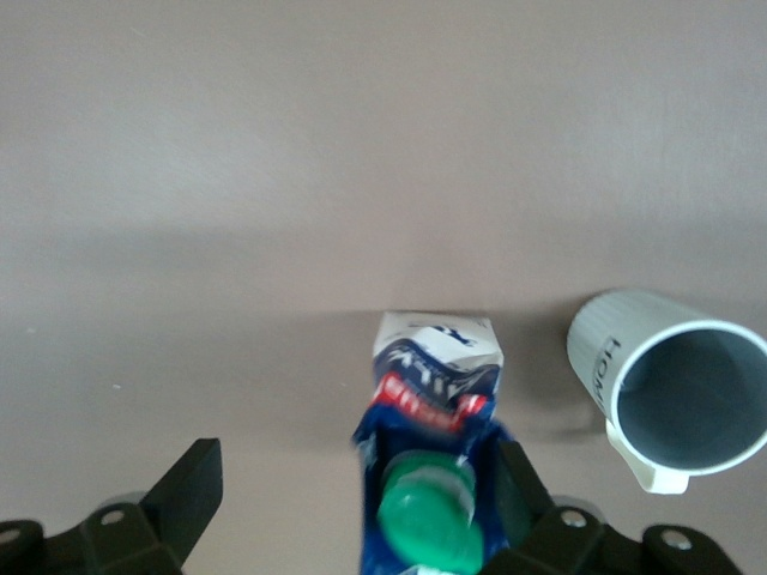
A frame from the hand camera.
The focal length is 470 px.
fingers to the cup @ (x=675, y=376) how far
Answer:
240 millimeters
